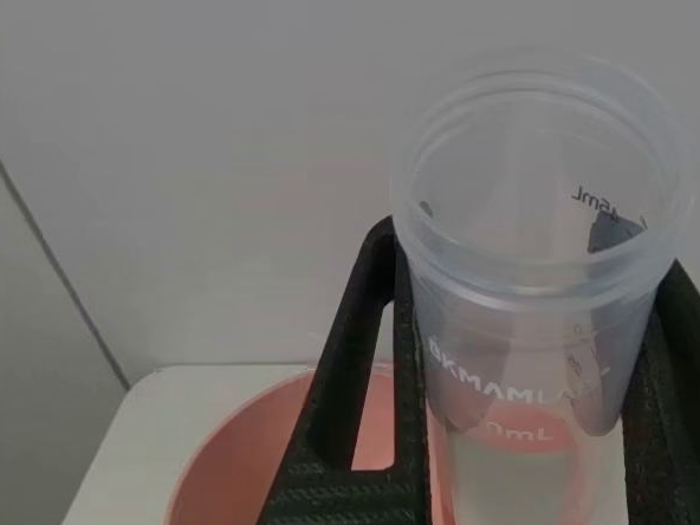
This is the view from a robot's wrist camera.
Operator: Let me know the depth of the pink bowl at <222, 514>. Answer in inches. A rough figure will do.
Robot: 14
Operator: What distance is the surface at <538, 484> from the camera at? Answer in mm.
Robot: 113
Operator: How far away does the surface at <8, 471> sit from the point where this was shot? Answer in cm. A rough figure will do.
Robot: 63
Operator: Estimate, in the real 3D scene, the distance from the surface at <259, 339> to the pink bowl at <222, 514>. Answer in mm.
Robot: 132
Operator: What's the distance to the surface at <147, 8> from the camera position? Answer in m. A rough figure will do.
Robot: 0.34
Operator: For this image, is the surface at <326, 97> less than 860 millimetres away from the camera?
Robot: Yes
